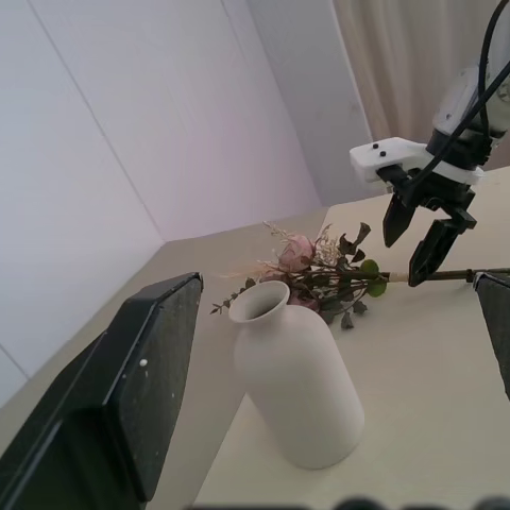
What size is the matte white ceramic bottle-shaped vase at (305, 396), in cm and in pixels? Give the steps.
True size ≈ 15.8 cm
Endpoints: (253, 286), (336, 462)
Size in pixels = √((336 - 253)² + (462 - 286)²) = 195 px
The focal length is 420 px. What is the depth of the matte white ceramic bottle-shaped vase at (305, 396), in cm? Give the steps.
Depth = focal length · true size / size in pixels = 420 · 15.8 / 195 = 34.0 cm
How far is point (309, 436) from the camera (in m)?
0.336
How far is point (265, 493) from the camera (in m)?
0.338
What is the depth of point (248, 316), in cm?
31.9
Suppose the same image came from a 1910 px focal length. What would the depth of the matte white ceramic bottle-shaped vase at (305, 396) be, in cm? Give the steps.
Depth = focal length · true size / size in pixels = 1910 · 15.8 / 195 = 154.8 cm
